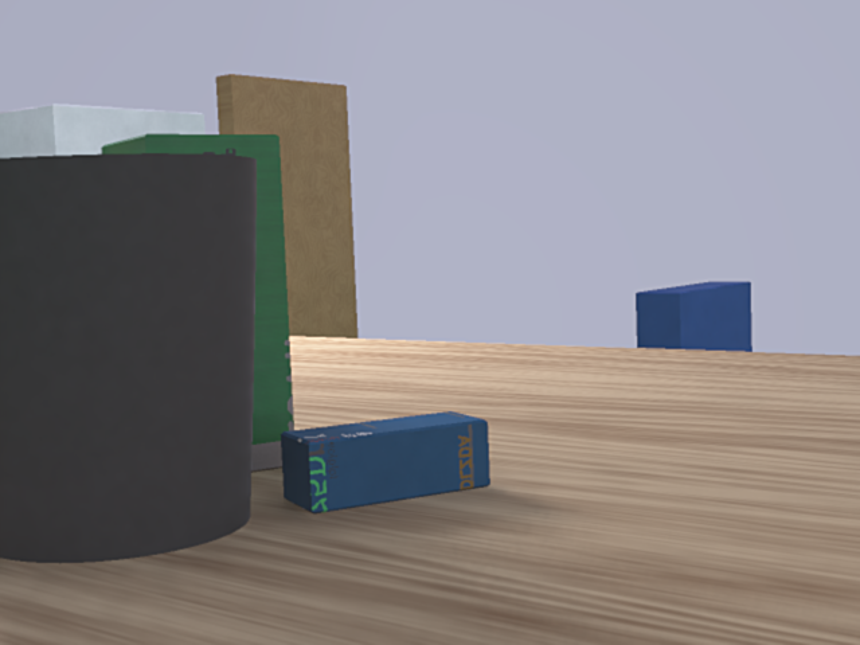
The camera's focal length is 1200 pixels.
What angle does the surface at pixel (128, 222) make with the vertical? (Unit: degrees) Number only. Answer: 4
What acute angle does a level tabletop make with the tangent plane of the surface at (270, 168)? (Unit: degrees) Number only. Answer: 90
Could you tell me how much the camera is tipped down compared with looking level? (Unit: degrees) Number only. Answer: 5
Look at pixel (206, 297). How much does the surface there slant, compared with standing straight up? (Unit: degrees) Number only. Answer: 4
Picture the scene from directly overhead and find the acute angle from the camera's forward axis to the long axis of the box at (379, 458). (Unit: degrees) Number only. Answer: 63
